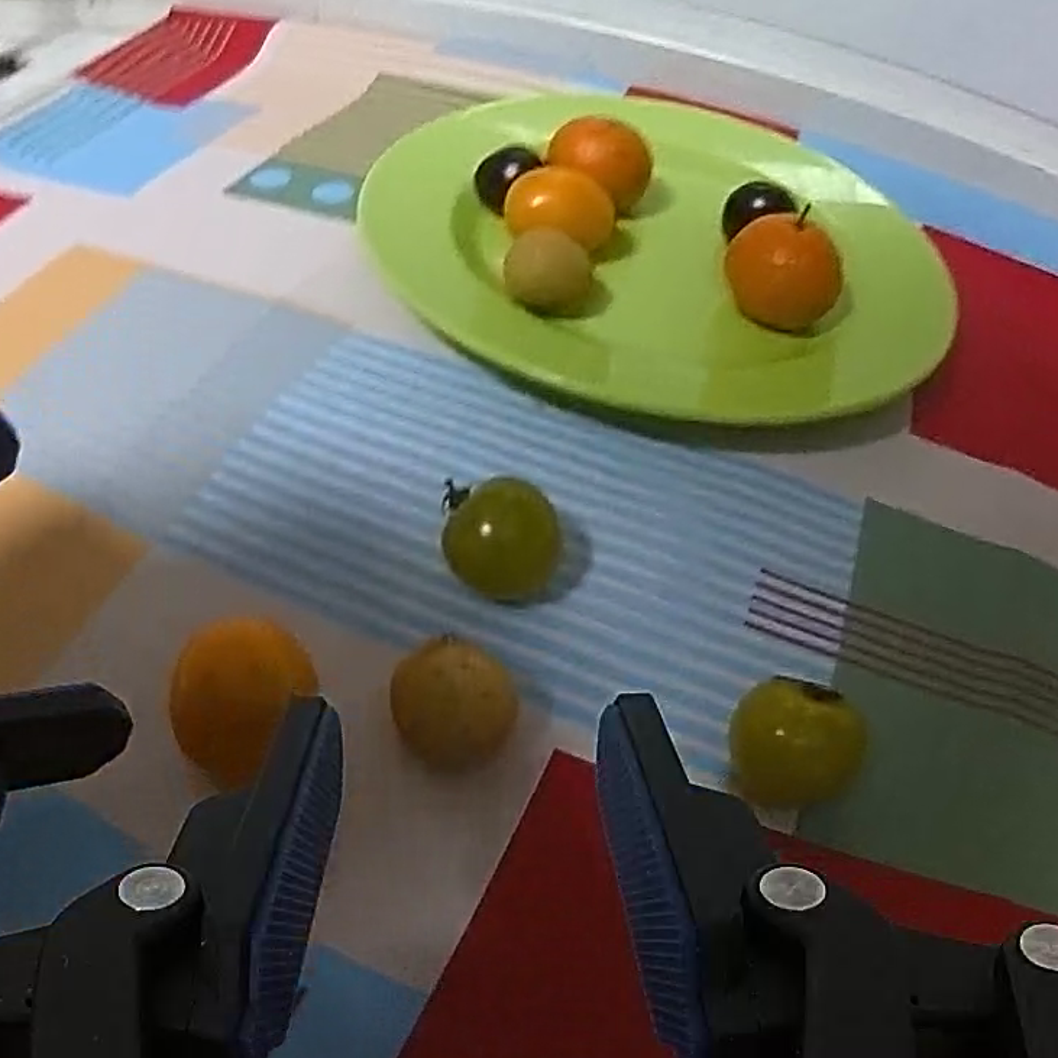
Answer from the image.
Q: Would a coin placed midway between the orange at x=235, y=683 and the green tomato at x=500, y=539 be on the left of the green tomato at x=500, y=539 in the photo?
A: yes
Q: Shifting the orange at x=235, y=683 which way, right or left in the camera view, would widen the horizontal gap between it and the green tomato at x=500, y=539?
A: left
